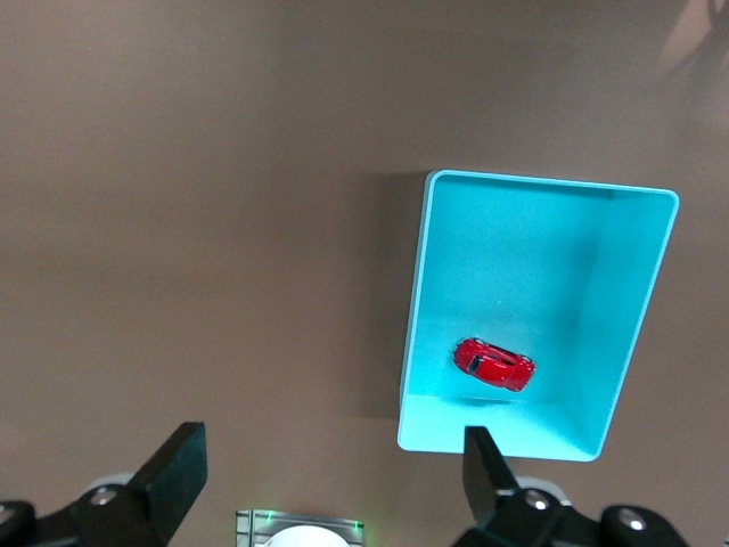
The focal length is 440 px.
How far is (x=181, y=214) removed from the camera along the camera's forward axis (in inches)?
20.10

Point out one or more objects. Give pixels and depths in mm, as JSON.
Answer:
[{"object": "box", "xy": [632, 331], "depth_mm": 466}]

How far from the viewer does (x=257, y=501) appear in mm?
641

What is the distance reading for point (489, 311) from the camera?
0.55 meters

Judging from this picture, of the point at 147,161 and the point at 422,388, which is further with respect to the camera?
the point at 422,388

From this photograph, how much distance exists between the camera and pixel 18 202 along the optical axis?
1.656 ft

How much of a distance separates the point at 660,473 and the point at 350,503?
445 millimetres

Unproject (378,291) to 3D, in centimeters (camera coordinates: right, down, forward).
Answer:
(1.4, 1.9, 53.9)

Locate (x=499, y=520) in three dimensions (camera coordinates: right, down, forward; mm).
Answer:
(30, 55, 98)

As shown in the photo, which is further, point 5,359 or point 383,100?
point 5,359

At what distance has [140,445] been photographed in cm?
60.9

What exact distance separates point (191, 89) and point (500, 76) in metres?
0.33

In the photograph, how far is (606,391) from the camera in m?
0.50

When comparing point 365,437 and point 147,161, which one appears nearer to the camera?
point 147,161

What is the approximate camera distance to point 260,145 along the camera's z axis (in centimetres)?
48.4

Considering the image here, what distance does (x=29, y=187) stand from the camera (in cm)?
49.9

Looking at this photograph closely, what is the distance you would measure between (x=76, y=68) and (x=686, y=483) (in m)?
0.94

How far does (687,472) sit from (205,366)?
2.251ft
